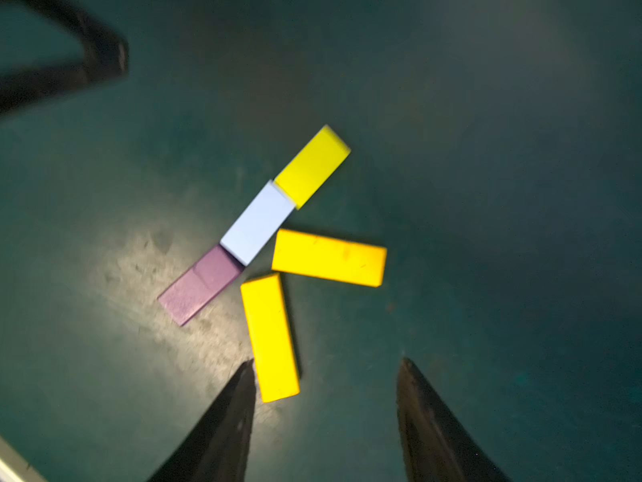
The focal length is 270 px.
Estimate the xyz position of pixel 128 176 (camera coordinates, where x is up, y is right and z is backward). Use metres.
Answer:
(0.048, -0.154, -0.213)

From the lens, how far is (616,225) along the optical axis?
0.256 metres

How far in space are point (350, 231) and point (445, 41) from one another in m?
0.177

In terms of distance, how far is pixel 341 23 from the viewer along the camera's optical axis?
0.224 metres

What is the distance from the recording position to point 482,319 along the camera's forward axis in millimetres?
247

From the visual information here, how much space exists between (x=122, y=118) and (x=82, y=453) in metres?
0.251

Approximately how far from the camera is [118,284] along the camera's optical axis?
8.52 inches

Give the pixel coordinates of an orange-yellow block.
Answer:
[271, 336]

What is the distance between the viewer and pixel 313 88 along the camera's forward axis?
8.82 inches

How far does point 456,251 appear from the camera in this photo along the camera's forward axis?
0.794 ft

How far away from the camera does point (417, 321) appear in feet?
0.791

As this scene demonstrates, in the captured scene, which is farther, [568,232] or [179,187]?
[568,232]

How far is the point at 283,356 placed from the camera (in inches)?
8.59

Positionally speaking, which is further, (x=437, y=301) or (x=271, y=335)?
(x=437, y=301)

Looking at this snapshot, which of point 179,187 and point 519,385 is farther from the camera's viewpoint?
point 519,385

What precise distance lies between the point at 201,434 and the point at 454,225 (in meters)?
0.236

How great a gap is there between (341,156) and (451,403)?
0.225 meters

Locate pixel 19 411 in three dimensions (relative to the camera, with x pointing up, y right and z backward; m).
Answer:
(-0.124, -0.236, -0.214)
